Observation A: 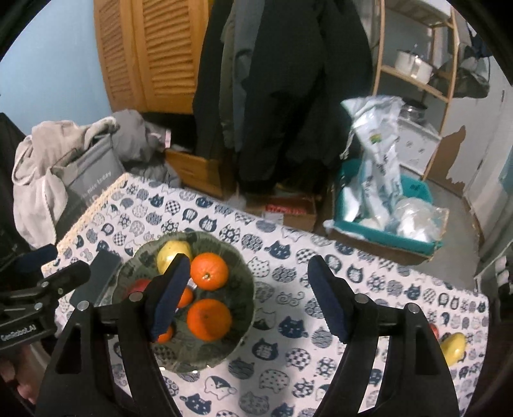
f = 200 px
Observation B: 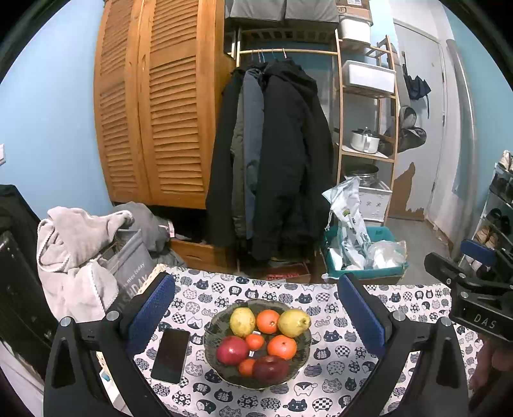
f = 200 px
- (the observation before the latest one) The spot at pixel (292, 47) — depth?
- About 32.8 centimetres
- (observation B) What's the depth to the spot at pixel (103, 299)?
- About 38.4 centimetres
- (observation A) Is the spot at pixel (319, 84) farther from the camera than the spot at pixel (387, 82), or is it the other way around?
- The spot at pixel (387, 82)
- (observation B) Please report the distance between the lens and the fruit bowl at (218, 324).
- About 46.3 centimetres
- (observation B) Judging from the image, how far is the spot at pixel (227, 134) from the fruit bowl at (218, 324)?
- About 60.8 centimetres
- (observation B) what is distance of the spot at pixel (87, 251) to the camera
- About 46.4 centimetres
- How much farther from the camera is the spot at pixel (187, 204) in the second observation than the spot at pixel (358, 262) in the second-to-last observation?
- 55.3 centimetres
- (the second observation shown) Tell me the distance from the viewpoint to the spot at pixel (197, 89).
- About 61.2 centimetres
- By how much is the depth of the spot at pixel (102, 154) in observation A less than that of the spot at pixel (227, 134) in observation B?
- 19.6 centimetres
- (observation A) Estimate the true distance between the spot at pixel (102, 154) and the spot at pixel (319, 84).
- About 63.4 centimetres
